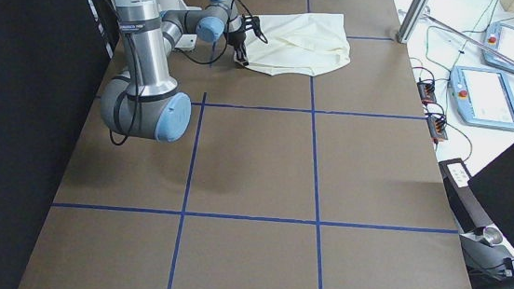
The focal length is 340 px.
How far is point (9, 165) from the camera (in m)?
0.900
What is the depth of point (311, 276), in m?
0.925
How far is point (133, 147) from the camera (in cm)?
115.2
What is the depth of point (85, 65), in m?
1.260
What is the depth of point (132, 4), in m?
0.671
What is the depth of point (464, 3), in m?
1.771
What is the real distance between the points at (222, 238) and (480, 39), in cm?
147.5
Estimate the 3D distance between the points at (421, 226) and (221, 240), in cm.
58.3
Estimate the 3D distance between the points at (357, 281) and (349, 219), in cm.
16.6
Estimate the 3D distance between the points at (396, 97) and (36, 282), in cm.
127.5
